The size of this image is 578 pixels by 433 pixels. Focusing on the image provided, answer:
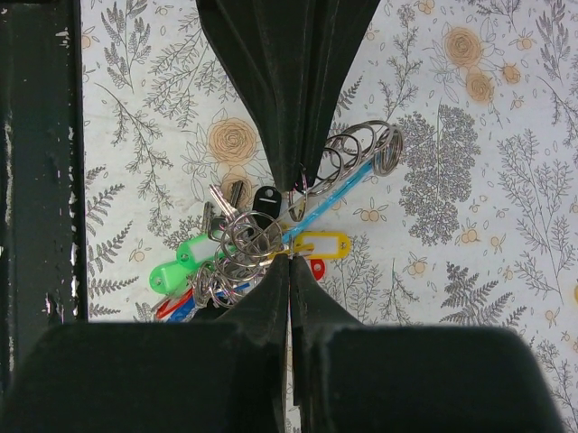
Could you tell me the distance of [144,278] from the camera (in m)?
0.27

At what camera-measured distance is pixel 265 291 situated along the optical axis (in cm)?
10.2

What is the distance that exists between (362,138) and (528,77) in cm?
18.6

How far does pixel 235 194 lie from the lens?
0.925 feet

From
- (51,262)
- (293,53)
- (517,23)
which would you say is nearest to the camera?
(293,53)

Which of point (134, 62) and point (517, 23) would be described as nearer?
point (134, 62)

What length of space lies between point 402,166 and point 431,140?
3.8cm

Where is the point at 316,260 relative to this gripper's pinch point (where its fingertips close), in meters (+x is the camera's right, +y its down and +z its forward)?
(0.021, 0.014, 0.142)

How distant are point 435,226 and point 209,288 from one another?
7.90 inches

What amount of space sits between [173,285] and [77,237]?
0.08 m

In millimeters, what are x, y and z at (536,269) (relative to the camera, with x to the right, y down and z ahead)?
(229, 46, 326)

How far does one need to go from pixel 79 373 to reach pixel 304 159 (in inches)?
4.29

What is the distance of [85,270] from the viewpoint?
26.2 cm

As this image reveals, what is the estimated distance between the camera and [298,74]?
10.7 cm

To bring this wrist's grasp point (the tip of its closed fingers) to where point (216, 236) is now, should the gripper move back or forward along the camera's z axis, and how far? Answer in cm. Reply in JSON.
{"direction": "forward", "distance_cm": 12.7}

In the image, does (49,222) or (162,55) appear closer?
(49,222)

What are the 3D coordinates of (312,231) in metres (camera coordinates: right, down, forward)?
(0.017, 0.009, 0.291)

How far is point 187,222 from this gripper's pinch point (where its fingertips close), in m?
0.15

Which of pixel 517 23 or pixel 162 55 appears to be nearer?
pixel 162 55

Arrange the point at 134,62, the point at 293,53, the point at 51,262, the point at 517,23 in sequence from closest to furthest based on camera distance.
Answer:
the point at 293,53
the point at 51,262
the point at 134,62
the point at 517,23

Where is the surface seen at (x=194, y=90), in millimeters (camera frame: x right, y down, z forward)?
(-79, -105, 285)

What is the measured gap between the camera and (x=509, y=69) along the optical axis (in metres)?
0.34

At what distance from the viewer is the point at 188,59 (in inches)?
11.25

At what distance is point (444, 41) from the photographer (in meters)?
0.33

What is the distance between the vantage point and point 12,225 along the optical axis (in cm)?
25.5

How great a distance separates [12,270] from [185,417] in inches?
11.64

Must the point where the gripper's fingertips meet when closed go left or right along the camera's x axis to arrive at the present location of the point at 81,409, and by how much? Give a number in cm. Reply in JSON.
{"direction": "left", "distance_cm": 1.7}
